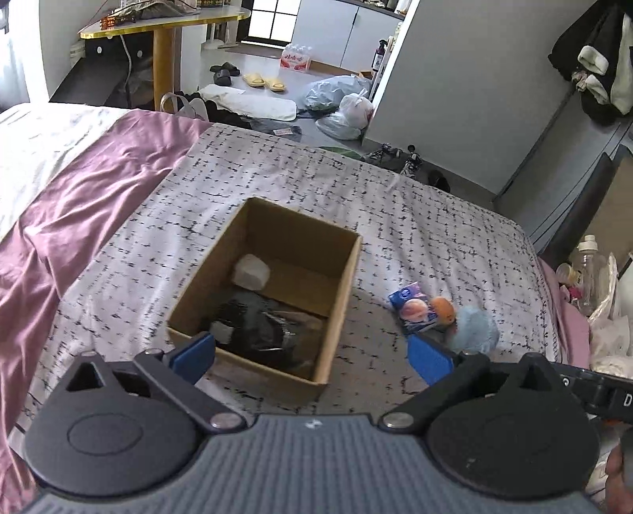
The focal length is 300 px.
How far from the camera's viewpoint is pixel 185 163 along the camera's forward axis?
1.718 ft

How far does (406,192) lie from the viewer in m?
0.60

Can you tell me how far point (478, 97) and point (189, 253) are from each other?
4.926 ft

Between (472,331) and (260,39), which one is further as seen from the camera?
(260,39)

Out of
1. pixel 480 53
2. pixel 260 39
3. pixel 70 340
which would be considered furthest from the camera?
pixel 260 39

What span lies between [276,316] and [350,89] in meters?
1.53

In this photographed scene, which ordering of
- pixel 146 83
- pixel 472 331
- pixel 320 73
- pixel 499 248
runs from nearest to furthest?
1. pixel 472 331
2. pixel 499 248
3. pixel 146 83
4. pixel 320 73

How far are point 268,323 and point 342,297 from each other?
8.6 cm

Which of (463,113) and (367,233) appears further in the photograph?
(463,113)

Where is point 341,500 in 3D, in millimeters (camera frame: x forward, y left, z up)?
(38, -5, -40)

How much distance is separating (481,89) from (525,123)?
329 mm

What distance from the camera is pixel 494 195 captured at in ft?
5.07

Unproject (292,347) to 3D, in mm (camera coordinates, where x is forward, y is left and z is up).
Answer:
(301, 21, -87)

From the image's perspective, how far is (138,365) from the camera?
7.8 centimetres

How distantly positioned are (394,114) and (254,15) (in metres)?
2.25

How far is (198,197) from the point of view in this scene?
47.8 cm

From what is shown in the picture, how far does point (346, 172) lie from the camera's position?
59.3 centimetres

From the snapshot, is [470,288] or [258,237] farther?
[470,288]

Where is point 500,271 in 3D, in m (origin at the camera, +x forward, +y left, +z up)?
(0.523, -0.389, -0.015)

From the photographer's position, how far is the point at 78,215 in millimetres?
391

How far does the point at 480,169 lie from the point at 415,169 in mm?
469

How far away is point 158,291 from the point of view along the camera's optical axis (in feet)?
1.14

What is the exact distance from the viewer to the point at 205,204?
1.542 feet
